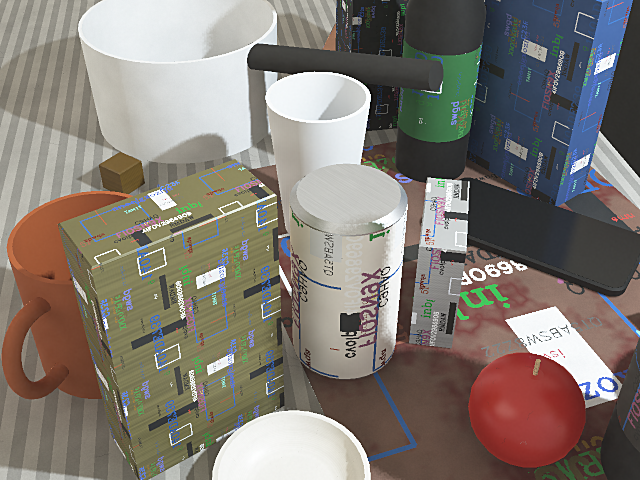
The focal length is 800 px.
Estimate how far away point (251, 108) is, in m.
0.687
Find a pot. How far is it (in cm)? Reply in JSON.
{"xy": [207, 89], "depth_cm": 64.8}
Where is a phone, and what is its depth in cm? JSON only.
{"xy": [551, 238], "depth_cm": 59.6}
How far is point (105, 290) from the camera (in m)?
0.352
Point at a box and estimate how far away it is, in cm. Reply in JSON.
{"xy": [181, 312], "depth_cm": 38.8}
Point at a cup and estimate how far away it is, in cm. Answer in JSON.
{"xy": [310, 137], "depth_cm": 53.2}
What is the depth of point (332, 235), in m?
0.423
